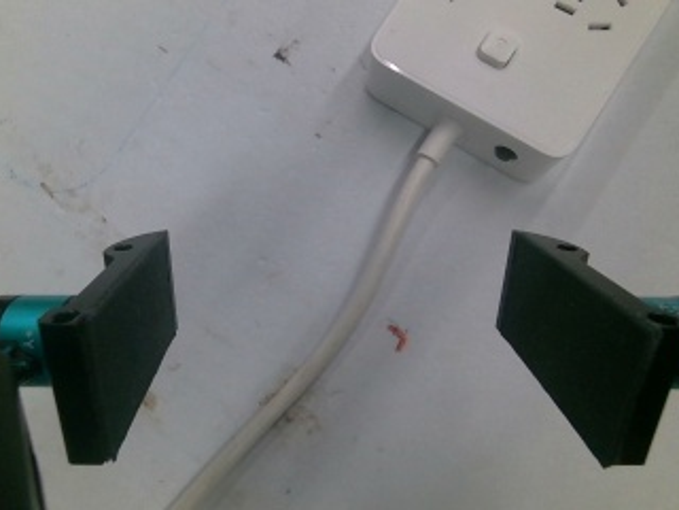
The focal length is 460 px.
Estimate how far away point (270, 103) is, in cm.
21.0
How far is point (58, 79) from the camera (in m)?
0.224
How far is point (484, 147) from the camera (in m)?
0.184
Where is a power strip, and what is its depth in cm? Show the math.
Position in the image: (508, 66)
Endpoints: (370, 90), (612, 90)
Span in the image = 612 - 370 = 242 px
Real span ~ 8.9 cm
Distance = focal length * real span / span in the image = 460 * 8.9 / 242 = 16.9 cm
